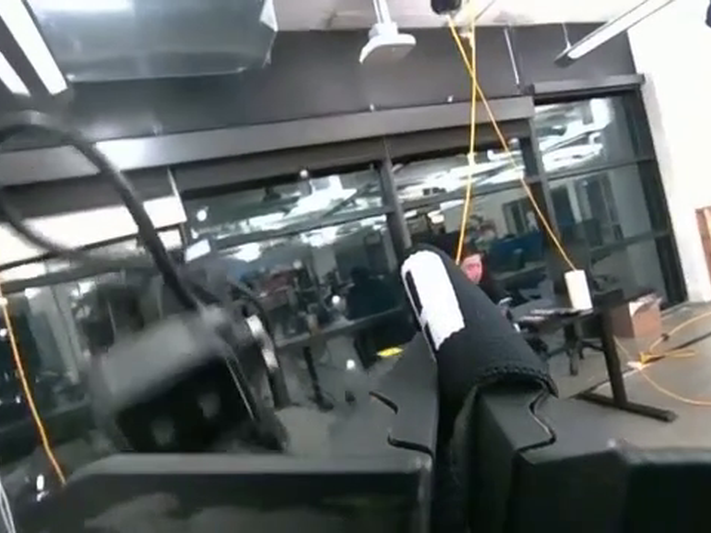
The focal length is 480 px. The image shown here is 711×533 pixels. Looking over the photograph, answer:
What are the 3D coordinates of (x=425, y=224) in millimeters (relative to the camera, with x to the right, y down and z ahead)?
(588, -348, 3939)

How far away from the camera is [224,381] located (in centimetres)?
19.7

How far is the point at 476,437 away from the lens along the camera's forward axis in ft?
0.246

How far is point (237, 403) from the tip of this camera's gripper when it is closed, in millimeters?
123

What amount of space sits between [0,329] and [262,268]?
163.7cm

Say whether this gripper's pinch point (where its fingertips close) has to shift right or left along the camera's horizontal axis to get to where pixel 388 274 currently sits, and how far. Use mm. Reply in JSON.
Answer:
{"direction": "right", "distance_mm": 258}

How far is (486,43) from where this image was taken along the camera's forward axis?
4.073 m

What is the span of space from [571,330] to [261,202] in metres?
2.675

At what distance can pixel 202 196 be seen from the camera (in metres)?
3.557

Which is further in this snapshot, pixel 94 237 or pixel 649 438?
pixel 94 237

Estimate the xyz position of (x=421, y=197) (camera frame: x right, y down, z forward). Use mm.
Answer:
(551, -568, 3937)

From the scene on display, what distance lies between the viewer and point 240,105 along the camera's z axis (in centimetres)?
346.3

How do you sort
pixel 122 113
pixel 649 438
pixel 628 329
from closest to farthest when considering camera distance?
pixel 649 438 < pixel 122 113 < pixel 628 329

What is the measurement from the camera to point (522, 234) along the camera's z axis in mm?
4123

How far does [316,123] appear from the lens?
141.93 inches

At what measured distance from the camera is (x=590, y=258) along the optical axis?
14.096 feet

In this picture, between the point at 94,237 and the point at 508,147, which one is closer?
the point at 94,237

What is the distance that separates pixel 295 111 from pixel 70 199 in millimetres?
1592

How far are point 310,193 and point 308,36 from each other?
1171 mm

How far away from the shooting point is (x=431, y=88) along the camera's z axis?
12.830 ft

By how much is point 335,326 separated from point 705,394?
2.553m

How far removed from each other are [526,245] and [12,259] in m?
3.750

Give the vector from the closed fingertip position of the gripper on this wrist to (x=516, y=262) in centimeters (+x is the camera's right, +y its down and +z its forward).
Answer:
(138.0, -5.1, 396.2)

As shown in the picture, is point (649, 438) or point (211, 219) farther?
point (211, 219)

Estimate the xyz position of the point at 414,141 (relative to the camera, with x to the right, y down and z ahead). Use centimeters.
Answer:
(48.3, -101.7, 387.9)

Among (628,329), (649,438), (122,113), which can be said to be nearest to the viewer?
(649,438)

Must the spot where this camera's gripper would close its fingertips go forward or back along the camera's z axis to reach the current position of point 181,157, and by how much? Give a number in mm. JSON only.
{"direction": "forward", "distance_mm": 3222}
